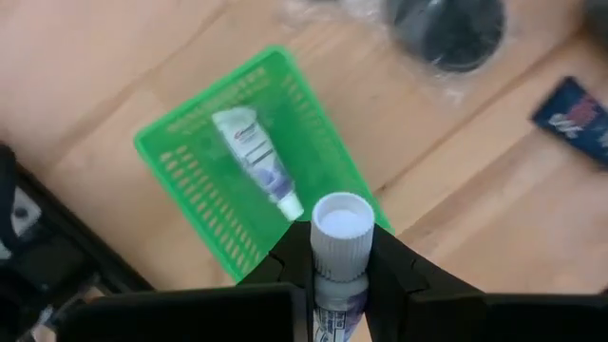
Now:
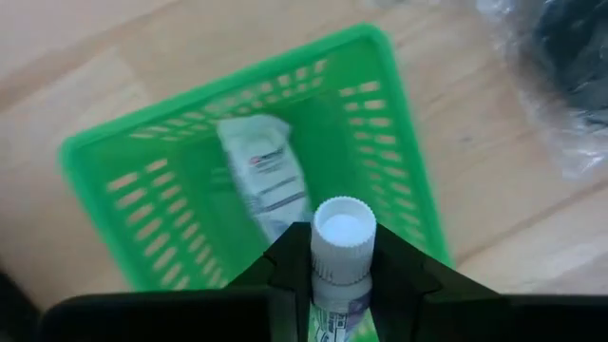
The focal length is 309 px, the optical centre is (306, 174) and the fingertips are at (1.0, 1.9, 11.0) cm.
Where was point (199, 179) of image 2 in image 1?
[208, 155]
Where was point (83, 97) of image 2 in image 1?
[131, 119]
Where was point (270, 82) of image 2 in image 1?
[235, 85]
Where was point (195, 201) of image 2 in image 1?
[207, 170]
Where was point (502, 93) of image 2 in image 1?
[388, 64]
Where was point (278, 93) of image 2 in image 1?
[243, 92]
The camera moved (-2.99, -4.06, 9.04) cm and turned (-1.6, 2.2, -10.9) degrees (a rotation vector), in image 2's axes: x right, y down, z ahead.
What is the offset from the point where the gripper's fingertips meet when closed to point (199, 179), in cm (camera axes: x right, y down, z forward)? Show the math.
Match in image 1: (208, 155)
Lens distortion: small
Corrected for the turn = (208, 155) rotated by (1.6, -2.2, 10.9) degrees = (201, 126)
Shift in y = 126 - 179 = -53 px
Pixels from centre = 126 - 174 = -48 px
Depth = (focal length · move down - pixels from centre · move ahead) / shift = (309 · (-4.06) - (-48) · 9.04) / (-53) = (-1254.54 - (-433.92)) / (-53) = -820.62 / (-53) = 15.5 cm
Right of the camera = (x - centre x) · depth / focal length = (199 - 306) · 15.5 / 309 = -5.4 cm
Down from the camera = (y - centre y) · depth / focal length = (179 - 174) · 15.5 / 309 = 0.3 cm
From the fingertips = (right, down, depth) - fingertips = (-5.4, 0.3, 15.5) - (1.0, 1.9, 11.0) = (-6.4, -1.6, 4.5) cm
Would closing now pinch that exact spot? no
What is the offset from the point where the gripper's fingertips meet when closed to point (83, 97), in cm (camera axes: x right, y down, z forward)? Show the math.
Match in image 1: (131, 119)
Lens distortion: small
Corrected for the turn = (131, 119) rotated by (1.6, -2.2, 10.9) degrees = (129, 74)
Shift in x = 129 - 83 = 46 px
Pixels from centre = 129 - 306 = -177 px
Depth = (focal length · move right - pixels from centre · move ahead) / shift = (309 · (-2.99) - (-177) · 9.04) / 46 = (-923.91 - (-1600.08)) / 46 = 676.17 / 46 = 14.7 cm
Right of the camera ≈ -10.8 cm
Down from the camera ≈ -3.7 cm
From the fingertips = (right, down, depth) - fingertips = (-10.8, -3.7, 14.7) - (1.0, 1.9, 11.0) = (-11.8, -5.6, 3.7) cm
Would closing now pinch that exact spot? no
